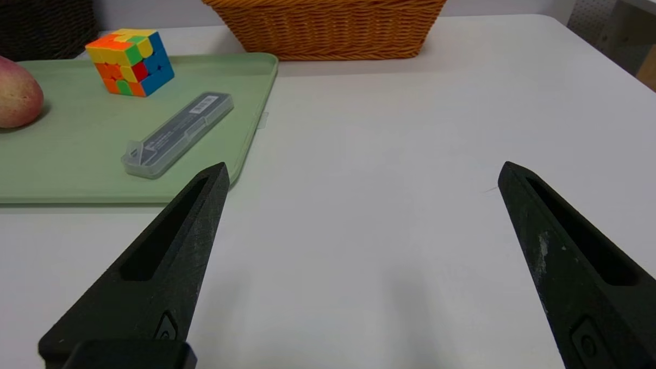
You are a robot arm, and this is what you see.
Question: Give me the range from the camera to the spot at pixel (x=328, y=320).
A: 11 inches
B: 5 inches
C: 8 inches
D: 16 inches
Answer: C

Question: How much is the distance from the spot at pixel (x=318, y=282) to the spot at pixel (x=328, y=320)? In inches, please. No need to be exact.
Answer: 1 inch

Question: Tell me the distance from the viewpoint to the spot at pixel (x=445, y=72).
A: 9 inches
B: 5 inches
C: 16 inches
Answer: C

